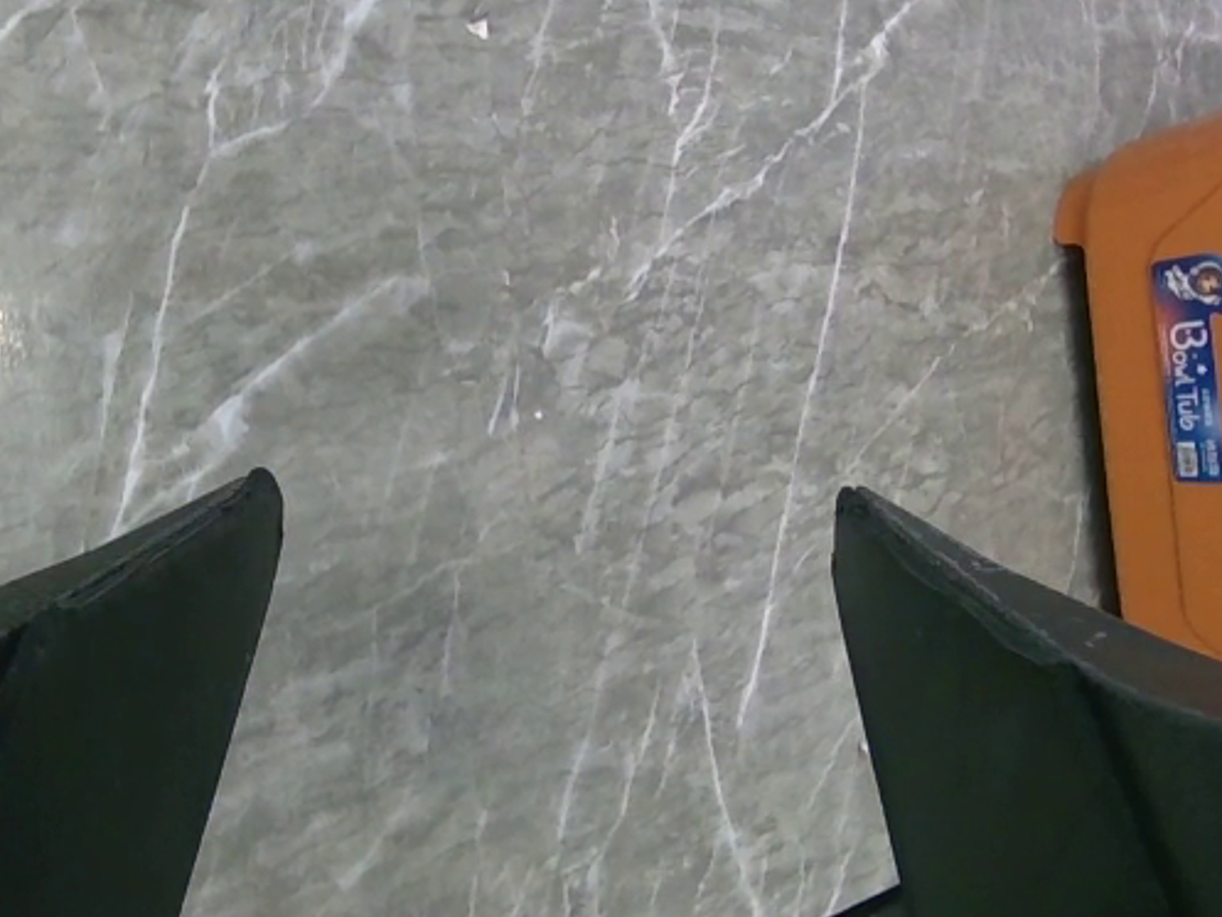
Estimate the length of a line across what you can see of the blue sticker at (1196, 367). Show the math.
Real size ~ 12.0 cm
Edges: (1196, 256), (1196, 483)
Apparent size = 483 - 256 = 227 px
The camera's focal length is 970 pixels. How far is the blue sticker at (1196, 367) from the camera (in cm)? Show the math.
Distance from the camera = focal length * real size / apparent size = 970 * 12.0 / 227 = 51.3 cm
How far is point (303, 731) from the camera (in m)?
0.340
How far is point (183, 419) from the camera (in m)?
0.326
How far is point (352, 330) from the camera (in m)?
0.358
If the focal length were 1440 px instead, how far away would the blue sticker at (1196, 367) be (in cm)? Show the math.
Distance from the camera = focal length * real size / apparent size = 1440 * 12.0 / 227 = 76.1 cm
